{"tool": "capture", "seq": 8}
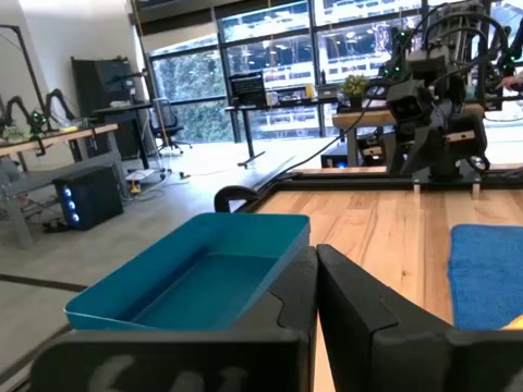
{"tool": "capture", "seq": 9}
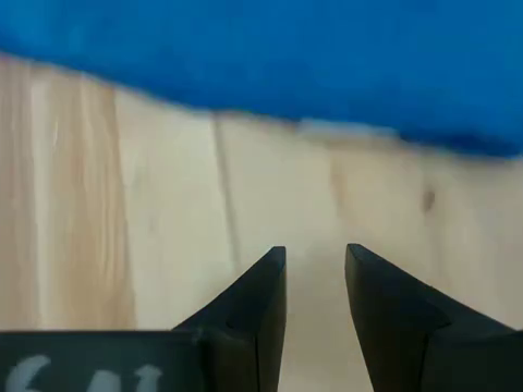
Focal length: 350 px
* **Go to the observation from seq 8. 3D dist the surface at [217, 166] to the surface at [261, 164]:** 66 cm
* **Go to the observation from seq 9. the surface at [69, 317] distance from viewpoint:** 15 cm
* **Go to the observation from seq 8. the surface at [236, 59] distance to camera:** 424 cm
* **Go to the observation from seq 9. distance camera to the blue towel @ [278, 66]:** 15 cm
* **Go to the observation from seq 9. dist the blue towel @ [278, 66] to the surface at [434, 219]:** 9 cm
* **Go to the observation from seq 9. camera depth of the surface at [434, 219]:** 12 cm
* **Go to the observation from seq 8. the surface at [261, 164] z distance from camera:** 386 cm
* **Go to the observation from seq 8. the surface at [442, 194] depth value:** 66 cm
